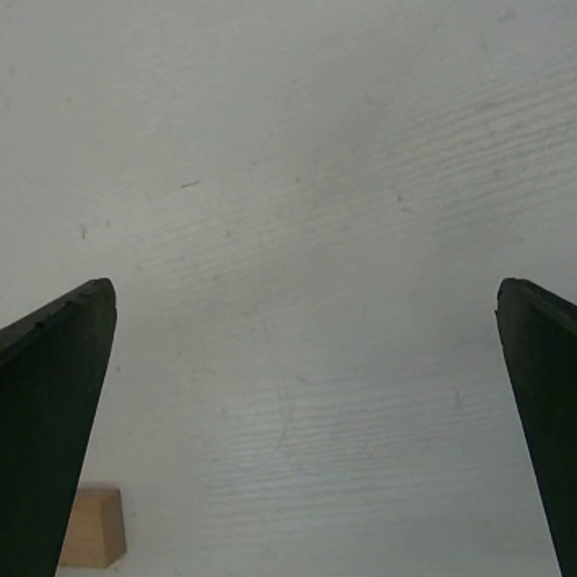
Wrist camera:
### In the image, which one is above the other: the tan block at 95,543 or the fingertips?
The fingertips

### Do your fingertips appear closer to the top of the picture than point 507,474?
Yes

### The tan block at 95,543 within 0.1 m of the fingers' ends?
No

